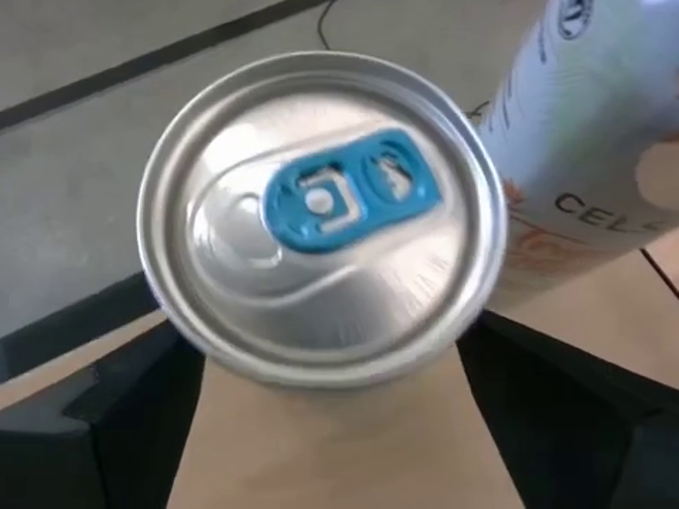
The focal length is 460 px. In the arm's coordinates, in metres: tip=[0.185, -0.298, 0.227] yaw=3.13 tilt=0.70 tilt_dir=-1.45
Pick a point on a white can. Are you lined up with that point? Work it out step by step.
White can: pixel (621, 120)
Spot straight below the gripper: (345, 333)
Gap right in the picture ≈ 0.051 m
Gap up in the picture ≈ 0.030 m
Picture right, in the arm's axes = (cos(yaw), sin(yaw)) = (cos(3.13), sin(3.13)) = (-1.000, 0.012)
Picture up, in the arm's axes = (-sin(yaw), cos(yaw)) = (-0.012, -1.000)
Move = gap right * picture right + gap up * picture up = 0.051 * (-1.000, 0.012) + 0.030 * (-0.012, -1.000) = (-0.051, -0.029) m
Goal = tip + move = (0.185, -0.298) + (-0.051, -0.029) = (0.134, -0.327) m
Length of the move = sqrt((-0.051)^2 + (-0.029)^2) = 0.059 m
Lined up (within 0.02 m)? 0.059 >= 0.02, so no
